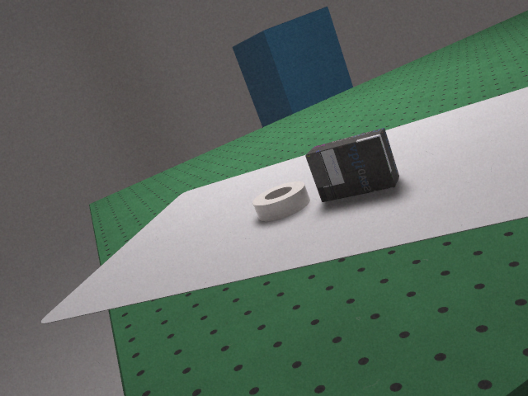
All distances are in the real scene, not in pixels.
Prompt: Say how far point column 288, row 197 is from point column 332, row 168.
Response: 5.5 cm.

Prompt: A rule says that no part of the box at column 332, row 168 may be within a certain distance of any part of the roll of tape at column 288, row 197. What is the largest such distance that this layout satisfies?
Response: 1.8 cm.

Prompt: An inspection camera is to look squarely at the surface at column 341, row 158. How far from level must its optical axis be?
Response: 0°.

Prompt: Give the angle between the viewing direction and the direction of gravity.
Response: 75°.

